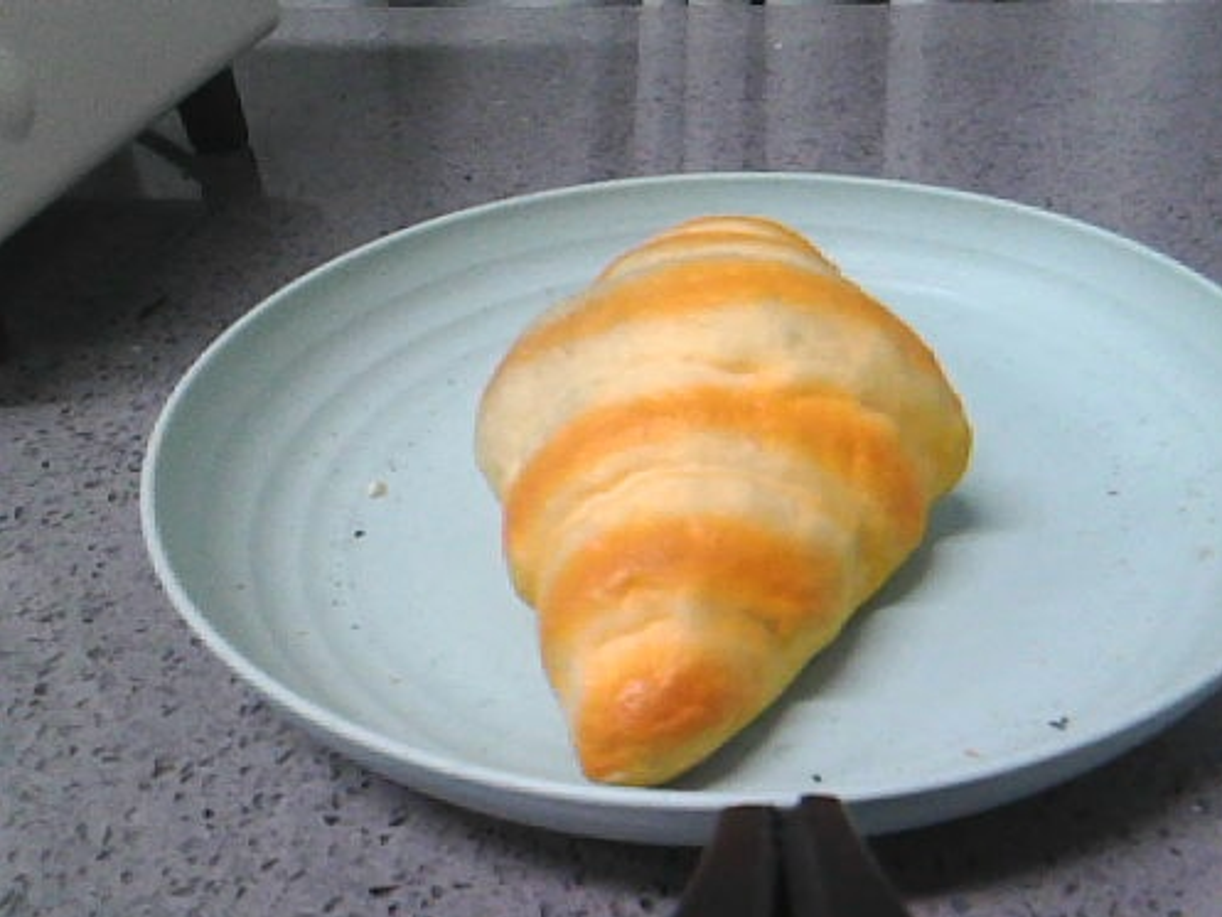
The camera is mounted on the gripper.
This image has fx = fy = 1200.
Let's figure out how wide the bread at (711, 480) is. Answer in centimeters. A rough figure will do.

8 cm.

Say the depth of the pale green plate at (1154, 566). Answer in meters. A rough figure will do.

0.22 m.

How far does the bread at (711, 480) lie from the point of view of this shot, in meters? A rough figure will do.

0.18 m.

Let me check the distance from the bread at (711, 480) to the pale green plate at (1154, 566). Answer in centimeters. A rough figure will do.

9 cm.

